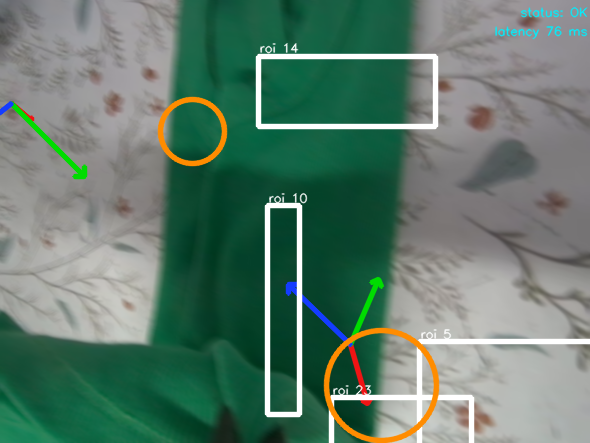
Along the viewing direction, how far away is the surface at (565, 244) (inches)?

About 7.1 inches.

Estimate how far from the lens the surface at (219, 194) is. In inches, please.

About 8.4 inches.

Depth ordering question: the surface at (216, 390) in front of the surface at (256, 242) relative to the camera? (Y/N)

Y.

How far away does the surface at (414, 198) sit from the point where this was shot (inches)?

About 7.9 inches.

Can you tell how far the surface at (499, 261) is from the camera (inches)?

About 7.4 inches.

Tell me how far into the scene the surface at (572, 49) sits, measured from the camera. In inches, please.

About 7.3 inches.

